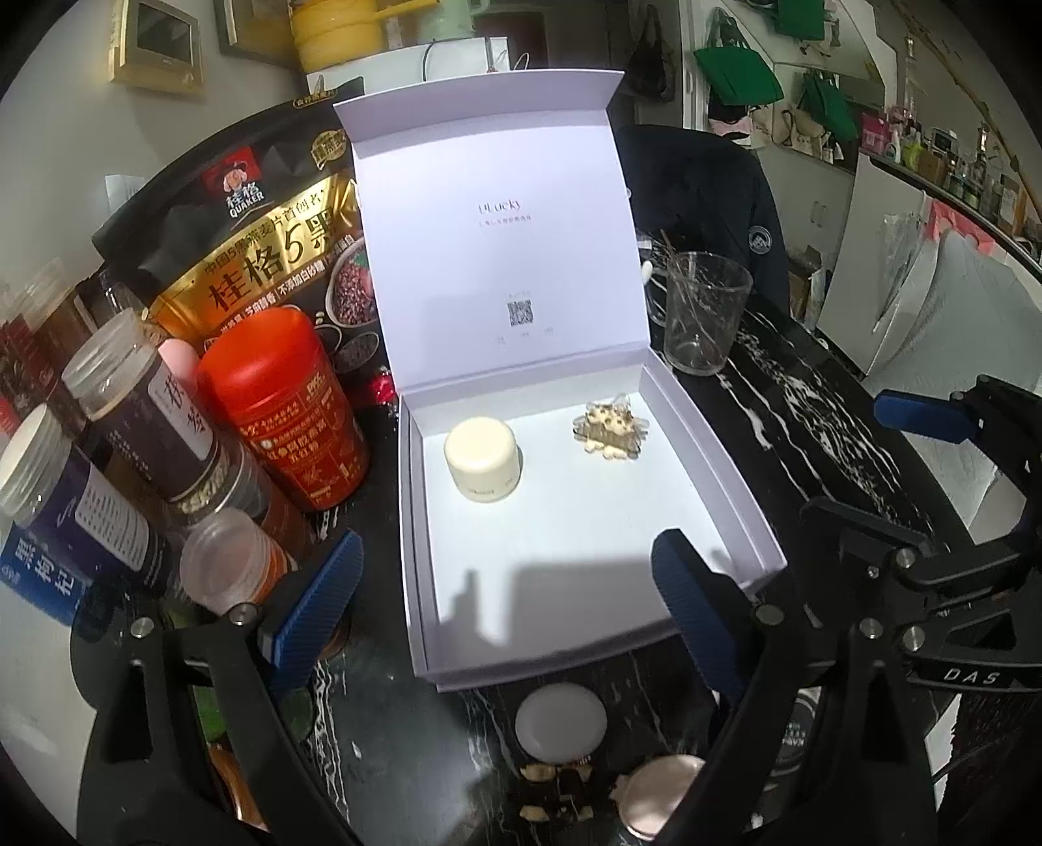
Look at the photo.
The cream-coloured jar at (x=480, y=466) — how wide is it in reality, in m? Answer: 0.052 m
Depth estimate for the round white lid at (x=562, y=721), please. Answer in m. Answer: 0.164 m
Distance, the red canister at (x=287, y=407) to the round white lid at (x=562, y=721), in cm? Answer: 25.5 cm
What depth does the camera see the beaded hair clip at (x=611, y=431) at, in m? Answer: 0.300 m
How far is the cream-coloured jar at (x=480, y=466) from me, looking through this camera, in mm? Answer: 277 mm
